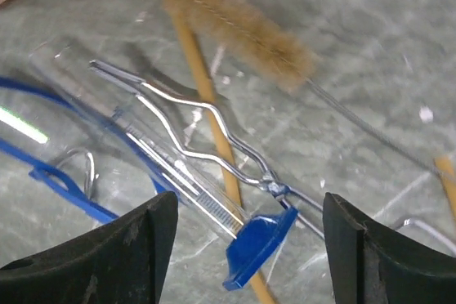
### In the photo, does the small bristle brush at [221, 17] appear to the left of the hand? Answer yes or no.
yes

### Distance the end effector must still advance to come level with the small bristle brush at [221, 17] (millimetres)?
I'd say 98 millimetres.

